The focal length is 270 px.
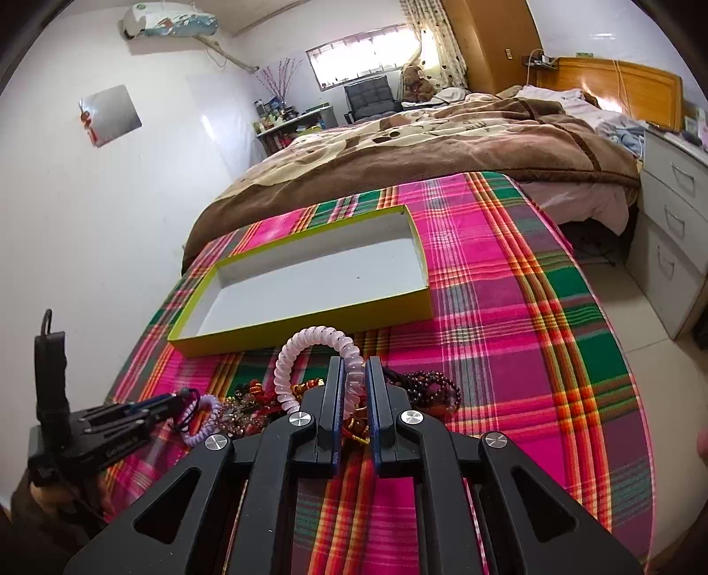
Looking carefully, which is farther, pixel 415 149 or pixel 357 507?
pixel 415 149

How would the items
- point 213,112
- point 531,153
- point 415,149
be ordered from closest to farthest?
point 531,153
point 415,149
point 213,112

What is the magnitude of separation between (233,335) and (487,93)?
2466 mm

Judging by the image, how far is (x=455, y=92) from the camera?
1.860 metres

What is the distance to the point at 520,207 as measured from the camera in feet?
0.907

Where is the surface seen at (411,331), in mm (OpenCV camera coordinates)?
(46, 26, 205)

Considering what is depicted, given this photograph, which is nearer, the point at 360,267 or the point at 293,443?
the point at 293,443

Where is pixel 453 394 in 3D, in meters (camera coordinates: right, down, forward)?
(0.063, 0.060, 0.152)

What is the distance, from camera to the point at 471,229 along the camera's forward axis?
273 mm

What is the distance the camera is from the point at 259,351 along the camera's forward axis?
0.244m

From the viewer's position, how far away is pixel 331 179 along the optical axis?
2.530 feet

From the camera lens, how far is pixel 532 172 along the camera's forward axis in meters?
0.565

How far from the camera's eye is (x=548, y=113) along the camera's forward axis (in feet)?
2.538

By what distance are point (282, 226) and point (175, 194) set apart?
5.077 ft

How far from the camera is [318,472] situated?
61 millimetres

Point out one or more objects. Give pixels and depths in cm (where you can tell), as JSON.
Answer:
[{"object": "brown blanket", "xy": [443, 146], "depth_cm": 72.6}, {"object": "yellow box", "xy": [310, 321]}, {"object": "pale pink coil band", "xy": [305, 350]}]

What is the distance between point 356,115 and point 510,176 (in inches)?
88.25

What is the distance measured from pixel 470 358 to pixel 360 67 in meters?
3.078
